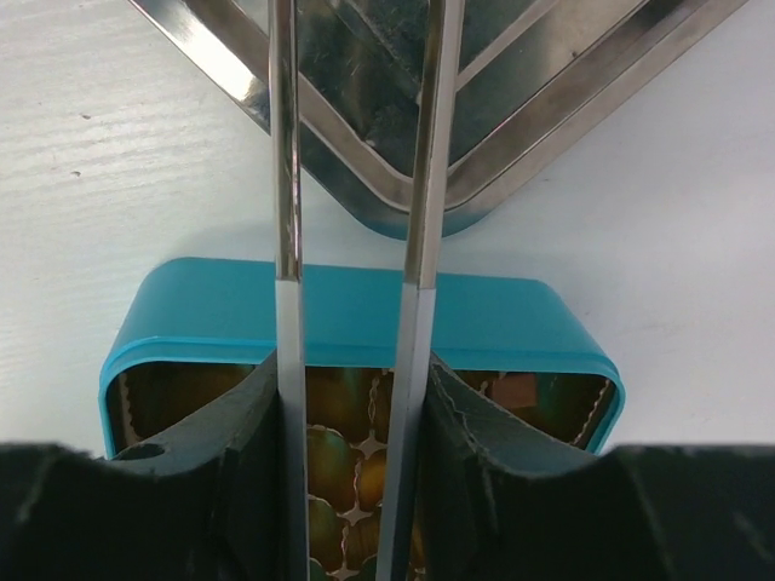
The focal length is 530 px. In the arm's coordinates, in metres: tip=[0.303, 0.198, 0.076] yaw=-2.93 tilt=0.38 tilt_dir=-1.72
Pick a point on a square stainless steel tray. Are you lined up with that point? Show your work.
Square stainless steel tray: pixel (562, 57)
Where the gripper would land: (352, 351)
Error right in the picture ≈ 0.081 m
Error up in the picture ≈ 0.069 m
Picture right, in the arm's axes = (cos(yaw), sin(yaw)) = (cos(-2.93), sin(-2.93)) = (-0.978, -0.210)
Picture up, in the arm's axes = (-sin(yaw), cos(yaw)) = (0.210, -0.978)
Move = error right × picture right + error up × picture up = 0.081 × (-0.978, -0.210) + 0.069 × (0.210, -0.978) = (-0.065, -0.084) m
New position = tip + move = (0.303, 0.198) + (-0.065, -0.084) = (0.238, 0.114) m
Distance to move = √((-0.065)² + (-0.084)²) = 0.106 m
Lined up (within 0.02 m)? 0.106 ≥ 0.02, so no
